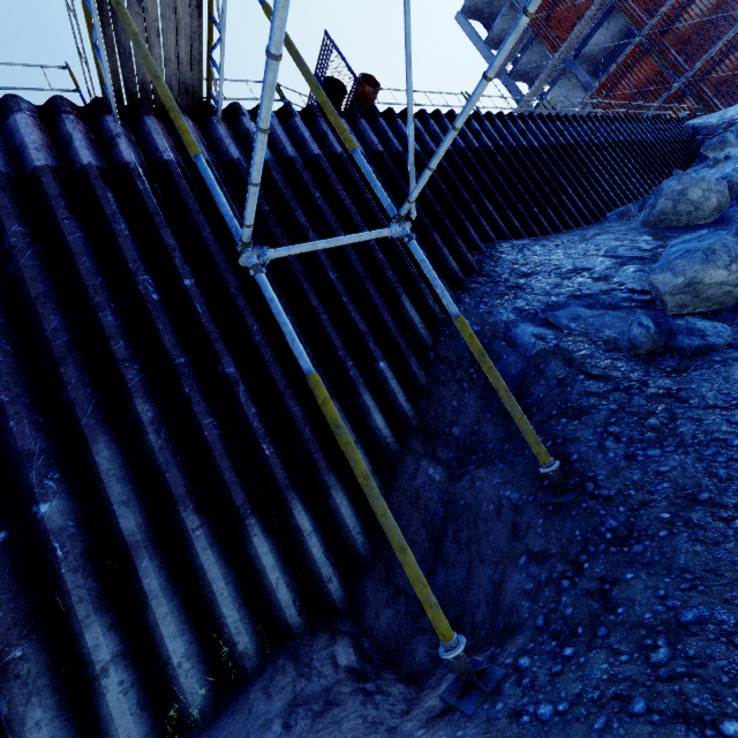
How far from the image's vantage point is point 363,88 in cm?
752

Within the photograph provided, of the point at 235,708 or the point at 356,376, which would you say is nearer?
the point at 235,708

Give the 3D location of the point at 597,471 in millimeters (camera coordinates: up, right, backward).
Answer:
(-815, 1827, -2945)

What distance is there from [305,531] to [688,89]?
3303 cm

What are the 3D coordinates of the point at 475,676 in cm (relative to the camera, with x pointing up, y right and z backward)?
(-180, 62, -216)

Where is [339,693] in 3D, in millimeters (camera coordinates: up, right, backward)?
(-2629, -238, -2988)

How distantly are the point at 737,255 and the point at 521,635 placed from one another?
3.99 m

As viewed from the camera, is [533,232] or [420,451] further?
[533,232]

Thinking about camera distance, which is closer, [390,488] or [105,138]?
[390,488]

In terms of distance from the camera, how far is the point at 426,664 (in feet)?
10.2

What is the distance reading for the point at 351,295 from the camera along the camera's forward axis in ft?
19.2

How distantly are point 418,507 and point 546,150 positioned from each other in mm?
10852

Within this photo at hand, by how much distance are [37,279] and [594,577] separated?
5.85m

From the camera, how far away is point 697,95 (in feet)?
76.1

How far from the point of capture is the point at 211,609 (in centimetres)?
364

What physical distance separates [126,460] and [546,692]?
4033mm

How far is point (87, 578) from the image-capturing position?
3342 millimetres

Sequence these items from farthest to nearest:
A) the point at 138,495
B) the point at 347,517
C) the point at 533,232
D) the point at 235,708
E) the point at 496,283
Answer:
the point at 533,232 > the point at 496,283 > the point at 347,517 > the point at 138,495 > the point at 235,708

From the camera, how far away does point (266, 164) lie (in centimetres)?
608

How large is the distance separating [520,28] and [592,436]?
9.92 ft

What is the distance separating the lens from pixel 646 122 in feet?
49.1

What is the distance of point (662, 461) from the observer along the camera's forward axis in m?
2.69

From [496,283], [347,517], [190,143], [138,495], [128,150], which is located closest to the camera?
[190,143]
